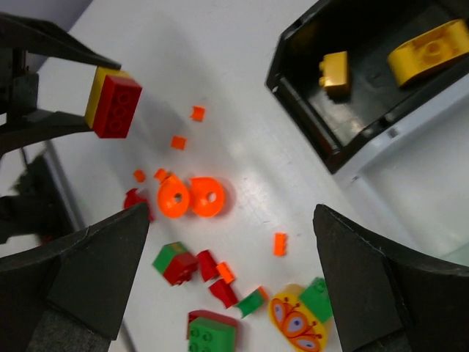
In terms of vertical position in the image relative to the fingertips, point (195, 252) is further down.
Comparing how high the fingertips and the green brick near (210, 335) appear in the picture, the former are higher.
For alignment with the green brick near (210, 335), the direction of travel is left.
